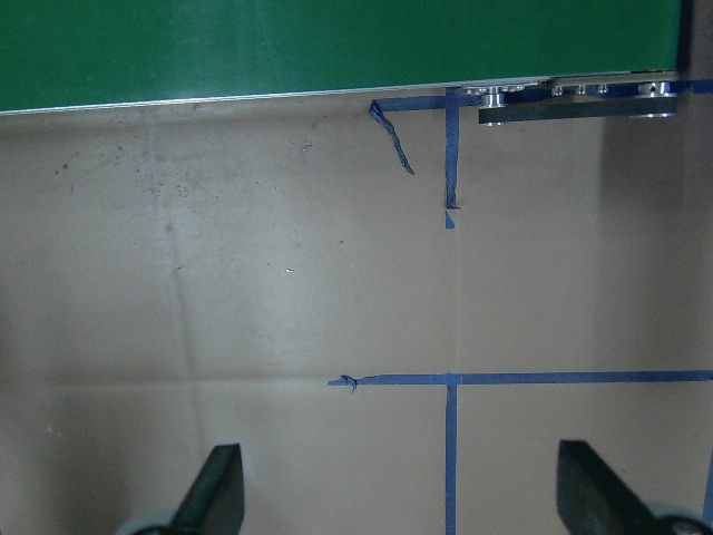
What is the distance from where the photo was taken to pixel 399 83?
1.114ft

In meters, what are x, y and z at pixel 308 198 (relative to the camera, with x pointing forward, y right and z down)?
(0.438, -0.043, -0.058)

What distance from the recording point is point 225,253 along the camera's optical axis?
0.46 metres

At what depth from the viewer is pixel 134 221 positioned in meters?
0.46

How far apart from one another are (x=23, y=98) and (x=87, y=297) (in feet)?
0.61

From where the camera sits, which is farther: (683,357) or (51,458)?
(51,458)

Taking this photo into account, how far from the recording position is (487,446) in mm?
484

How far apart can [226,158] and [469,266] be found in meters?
0.22

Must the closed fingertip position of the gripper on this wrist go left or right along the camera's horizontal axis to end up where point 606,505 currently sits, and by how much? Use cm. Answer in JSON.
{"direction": "right", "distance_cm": 4.4}

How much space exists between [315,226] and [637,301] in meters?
0.28

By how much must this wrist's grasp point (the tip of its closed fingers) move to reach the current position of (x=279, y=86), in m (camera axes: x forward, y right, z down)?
(0.186, -0.065, -0.179)

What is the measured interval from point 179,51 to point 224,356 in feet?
0.87

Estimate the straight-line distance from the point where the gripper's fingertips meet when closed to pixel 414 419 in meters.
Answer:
0.34

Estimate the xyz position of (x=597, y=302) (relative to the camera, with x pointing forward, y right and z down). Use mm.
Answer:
(441, 203, 30)

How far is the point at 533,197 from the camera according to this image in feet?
1.39

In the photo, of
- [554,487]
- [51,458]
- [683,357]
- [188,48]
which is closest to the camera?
[188,48]

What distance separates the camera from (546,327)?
450mm

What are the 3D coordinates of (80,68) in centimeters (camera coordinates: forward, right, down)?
(35.4, -19.1, -13.7)

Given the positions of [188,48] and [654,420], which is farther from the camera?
[654,420]

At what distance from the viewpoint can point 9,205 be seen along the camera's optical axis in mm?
460

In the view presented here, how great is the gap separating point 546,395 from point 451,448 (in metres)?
0.10

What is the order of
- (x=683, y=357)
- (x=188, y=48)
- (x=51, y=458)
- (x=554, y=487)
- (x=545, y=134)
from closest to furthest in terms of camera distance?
(x=188, y=48) < (x=545, y=134) < (x=683, y=357) < (x=554, y=487) < (x=51, y=458)

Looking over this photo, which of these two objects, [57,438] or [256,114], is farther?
[57,438]

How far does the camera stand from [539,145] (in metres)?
0.41

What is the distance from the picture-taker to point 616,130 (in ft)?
1.33

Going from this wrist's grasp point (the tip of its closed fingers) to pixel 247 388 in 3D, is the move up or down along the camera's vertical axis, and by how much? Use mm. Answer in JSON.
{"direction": "down", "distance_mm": 56}

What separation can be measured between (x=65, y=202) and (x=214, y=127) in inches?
6.03
